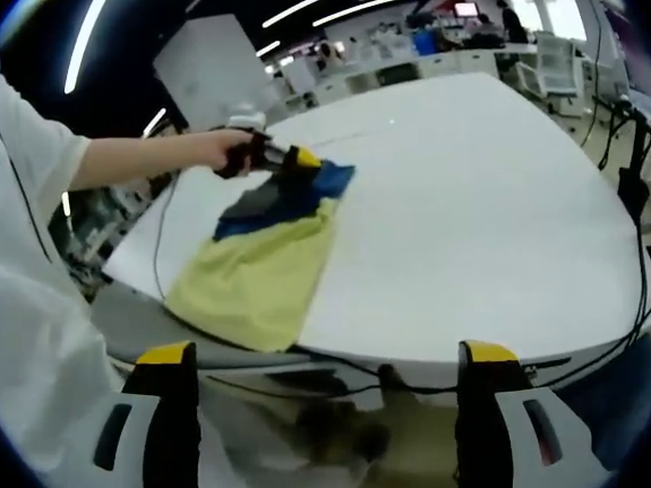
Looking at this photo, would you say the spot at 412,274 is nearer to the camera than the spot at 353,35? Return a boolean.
true
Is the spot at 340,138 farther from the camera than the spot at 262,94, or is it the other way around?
That's the spot at 262,94.
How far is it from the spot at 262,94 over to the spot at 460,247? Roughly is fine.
roughly 302 centimeters
